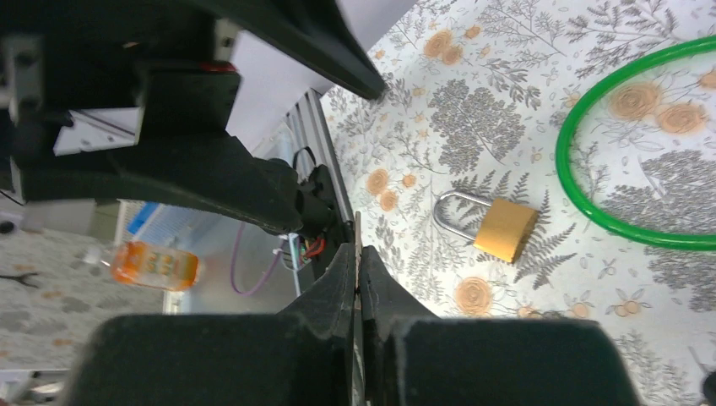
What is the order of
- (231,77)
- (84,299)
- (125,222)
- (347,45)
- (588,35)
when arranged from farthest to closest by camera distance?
(84,299)
(125,222)
(588,35)
(231,77)
(347,45)

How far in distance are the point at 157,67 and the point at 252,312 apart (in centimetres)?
52.8

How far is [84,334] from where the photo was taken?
178.2cm

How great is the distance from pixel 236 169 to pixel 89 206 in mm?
2537

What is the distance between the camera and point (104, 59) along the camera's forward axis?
155mm

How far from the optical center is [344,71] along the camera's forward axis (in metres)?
0.132

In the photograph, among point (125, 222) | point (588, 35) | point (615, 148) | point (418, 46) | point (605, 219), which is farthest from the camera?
point (125, 222)

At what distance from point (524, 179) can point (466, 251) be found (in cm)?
9.7

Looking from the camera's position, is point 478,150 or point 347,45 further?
point 478,150

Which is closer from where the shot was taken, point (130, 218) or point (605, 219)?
point (605, 219)

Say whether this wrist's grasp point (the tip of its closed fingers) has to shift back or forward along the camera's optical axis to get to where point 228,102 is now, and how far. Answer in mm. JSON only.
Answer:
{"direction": "forward", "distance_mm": 52}

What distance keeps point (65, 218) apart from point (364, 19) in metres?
2.222

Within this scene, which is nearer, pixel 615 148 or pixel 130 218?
pixel 615 148

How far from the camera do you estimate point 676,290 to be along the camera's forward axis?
0.273 metres

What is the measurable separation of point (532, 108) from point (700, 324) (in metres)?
0.244

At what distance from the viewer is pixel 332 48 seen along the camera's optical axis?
128mm

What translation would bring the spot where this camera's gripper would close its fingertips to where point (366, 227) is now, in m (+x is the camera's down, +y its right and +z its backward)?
(0.009, 0.007, -0.360)

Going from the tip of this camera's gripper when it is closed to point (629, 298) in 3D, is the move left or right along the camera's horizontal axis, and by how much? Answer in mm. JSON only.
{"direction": "right", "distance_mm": 217}

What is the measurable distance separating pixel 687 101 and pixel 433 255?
0.269m

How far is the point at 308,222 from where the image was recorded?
1.726ft

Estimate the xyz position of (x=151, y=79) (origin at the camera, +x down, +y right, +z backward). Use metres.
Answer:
(-0.057, -0.094, -0.163)

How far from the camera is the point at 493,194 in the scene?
39.8 centimetres

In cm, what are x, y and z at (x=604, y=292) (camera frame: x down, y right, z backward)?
(7.1, 20.3, -30.3)

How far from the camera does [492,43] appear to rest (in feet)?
1.523

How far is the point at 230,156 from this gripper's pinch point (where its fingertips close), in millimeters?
102

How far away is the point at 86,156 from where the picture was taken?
16.0 cm

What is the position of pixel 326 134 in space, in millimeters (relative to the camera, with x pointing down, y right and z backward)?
(-127, -62, -645)
